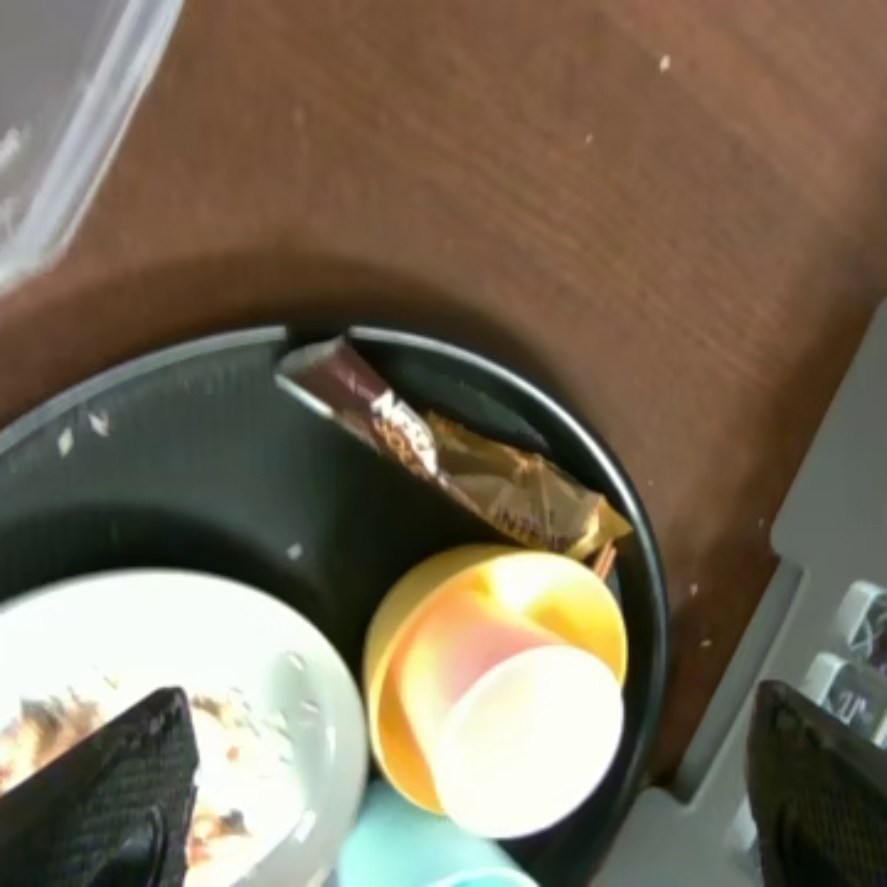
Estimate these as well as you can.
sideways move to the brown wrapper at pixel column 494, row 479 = right: 0.7 centimeters
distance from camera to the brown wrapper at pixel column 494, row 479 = 33.9 centimeters
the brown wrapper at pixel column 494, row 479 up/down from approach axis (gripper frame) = down: 9.0 centimeters
